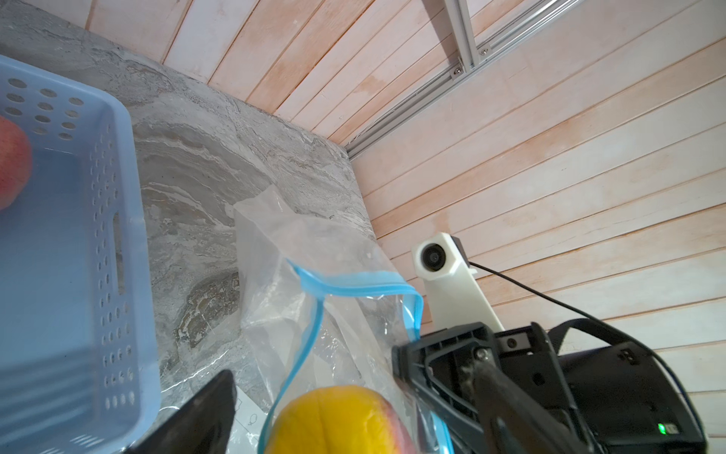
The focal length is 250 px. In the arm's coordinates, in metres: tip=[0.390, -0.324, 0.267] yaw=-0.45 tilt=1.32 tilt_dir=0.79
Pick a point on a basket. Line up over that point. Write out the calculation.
Basket: at (79, 360)
Going straight down, the gripper lands at: (131, 421)
Gap right in the picture ≈ -0.055 m
Gap up in the picture ≈ 0.035 m
Picture right, in the arm's axes = (cos(yaw), sin(yaw)) = (cos(-0.45), sin(-0.45)) = (0.900, -0.435)
Picture up, in the arm's axes = (-sin(yaw), cos(yaw)) = (0.435, 0.900)
Move = gap right · picture right + gap up · picture up = -0.055 · (0.900, -0.435) + 0.035 · (0.435, 0.900) = (-0.034, 0.055) m
Goal = tip + move = (0.390, -0.324) + (-0.034, 0.055) = (0.356, -0.269) m
Length of the move = √((-0.034)² + 0.055²) = 0.065 m
Lined up already (within 0.02 m)? 0.065 ≥ 0.02, so no
